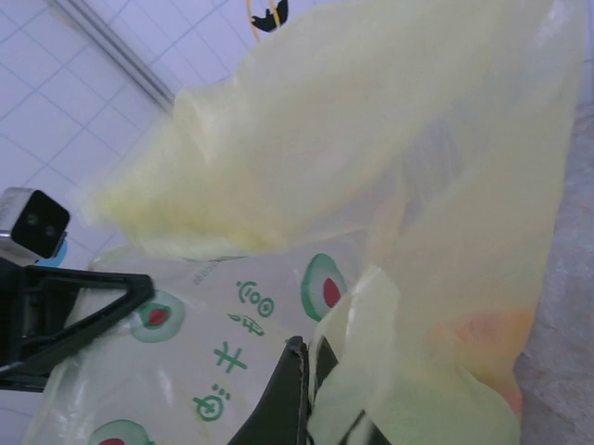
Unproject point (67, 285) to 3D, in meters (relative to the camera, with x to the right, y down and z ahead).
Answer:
(-0.149, 0.040, 0.230)

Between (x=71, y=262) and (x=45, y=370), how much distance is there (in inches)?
19.50

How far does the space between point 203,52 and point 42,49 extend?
275 mm

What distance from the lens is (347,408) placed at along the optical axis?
5.9cm

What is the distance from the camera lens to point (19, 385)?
21.8cm

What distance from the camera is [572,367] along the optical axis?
263 millimetres

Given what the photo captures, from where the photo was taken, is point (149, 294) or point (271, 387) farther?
point (149, 294)

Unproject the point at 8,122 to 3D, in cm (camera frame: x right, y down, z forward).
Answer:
(-47.1, -16.2, 57.9)

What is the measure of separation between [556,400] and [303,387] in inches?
11.00

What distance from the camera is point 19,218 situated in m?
0.244

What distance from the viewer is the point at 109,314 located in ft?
0.741

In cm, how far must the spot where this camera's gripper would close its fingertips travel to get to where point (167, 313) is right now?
16.4

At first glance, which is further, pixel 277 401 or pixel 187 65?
pixel 187 65

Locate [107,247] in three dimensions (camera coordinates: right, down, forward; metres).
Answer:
(-0.365, 0.045, 0.681)

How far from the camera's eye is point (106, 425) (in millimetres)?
202

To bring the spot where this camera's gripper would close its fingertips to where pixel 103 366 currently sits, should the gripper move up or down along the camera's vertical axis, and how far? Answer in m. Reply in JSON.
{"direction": "down", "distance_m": 0.052}

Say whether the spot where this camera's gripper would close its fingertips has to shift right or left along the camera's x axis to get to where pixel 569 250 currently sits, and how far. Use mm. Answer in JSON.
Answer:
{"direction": "right", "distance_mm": 233}

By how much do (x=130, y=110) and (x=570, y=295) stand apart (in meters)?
0.753

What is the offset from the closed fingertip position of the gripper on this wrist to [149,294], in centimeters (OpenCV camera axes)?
(-10.1, 1.2, 14.2)

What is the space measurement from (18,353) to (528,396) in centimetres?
34.0

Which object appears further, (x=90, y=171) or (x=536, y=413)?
(x=90, y=171)

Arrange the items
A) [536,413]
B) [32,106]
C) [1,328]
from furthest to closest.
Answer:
1. [32,106]
2. [536,413]
3. [1,328]

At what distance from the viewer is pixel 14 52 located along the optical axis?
58.5 cm

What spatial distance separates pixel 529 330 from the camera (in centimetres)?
29.2

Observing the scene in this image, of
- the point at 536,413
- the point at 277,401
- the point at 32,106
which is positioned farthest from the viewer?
the point at 32,106

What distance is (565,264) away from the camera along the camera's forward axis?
1.012 feet
